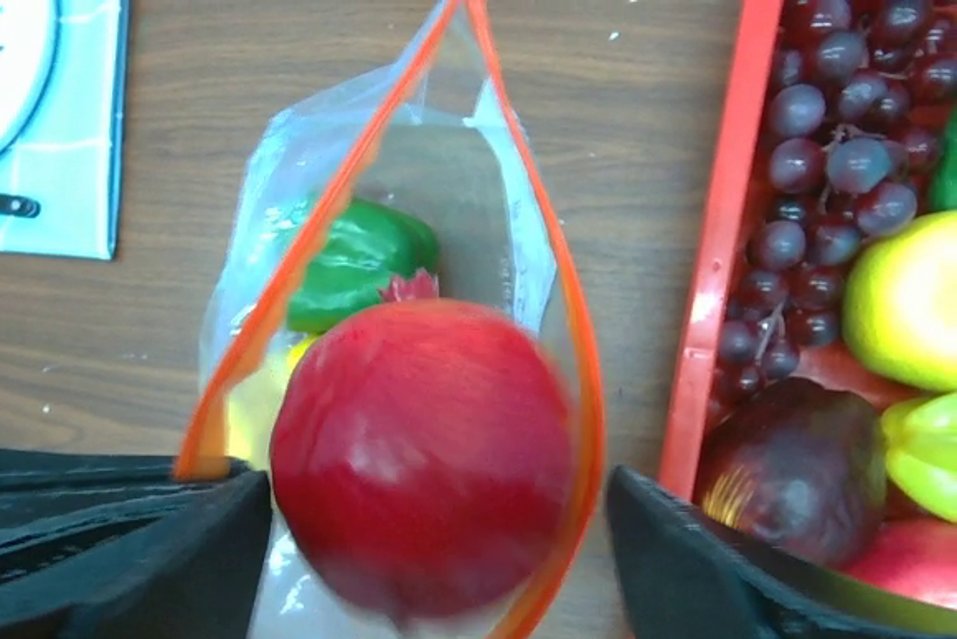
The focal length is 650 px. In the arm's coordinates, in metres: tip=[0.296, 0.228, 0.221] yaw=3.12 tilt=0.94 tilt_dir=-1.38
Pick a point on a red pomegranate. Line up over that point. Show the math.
Red pomegranate: pixel (421, 454)
Going straight down, the gripper lands at: (436, 484)
Gap right in the image ≈ 0.003 m
Gap up in the image ≈ 0.007 m
Image right, in the arm's axes = (cos(yaw), sin(yaw)) = (cos(3.12), sin(3.12)) = (-1.000, 0.022)
Image up, in the arm's axes = (-sin(yaw), cos(yaw)) = (-0.022, -1.000)
Move = gap right * image right + gap up * image up = 0.003 * (-1.000, 0.022) + 0.007 * (-0.022, -1.000) = (-0.003, -0.007) m
New position = tip + move = (0.296, 0.228) + (-0.003, -0.007) = (0.293, 0.221) m
Distance to move = sqrt((-0.003)^2 + (-0.007)^2) = 0.008 m
Lined up already (within 0.02 m)? 0.008 < 0.02, so yes
